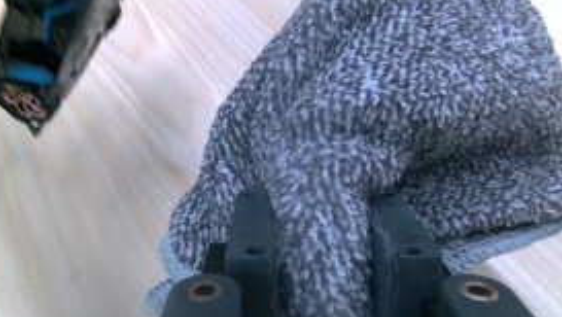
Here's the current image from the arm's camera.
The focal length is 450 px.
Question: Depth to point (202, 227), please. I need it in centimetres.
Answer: It's about 11 cm away.

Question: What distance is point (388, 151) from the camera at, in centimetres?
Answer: That's 9 cm.

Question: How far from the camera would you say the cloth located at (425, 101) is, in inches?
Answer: Close to 4 in.

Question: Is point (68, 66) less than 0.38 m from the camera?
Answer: yes

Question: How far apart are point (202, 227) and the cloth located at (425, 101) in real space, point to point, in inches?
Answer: 2 in

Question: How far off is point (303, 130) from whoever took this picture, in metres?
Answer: Depth: 0.09 m.

